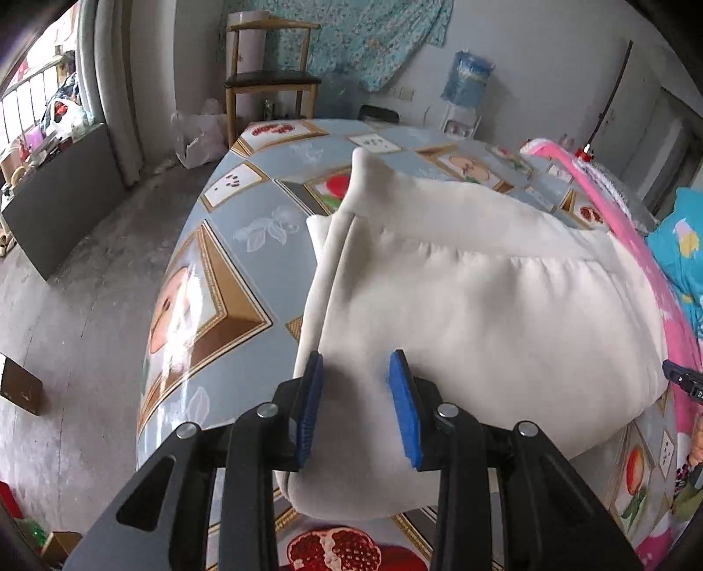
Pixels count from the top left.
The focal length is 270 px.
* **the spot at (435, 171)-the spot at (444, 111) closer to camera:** spot at (435, 171)
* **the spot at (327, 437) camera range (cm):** 10.1
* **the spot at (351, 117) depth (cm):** 138.3
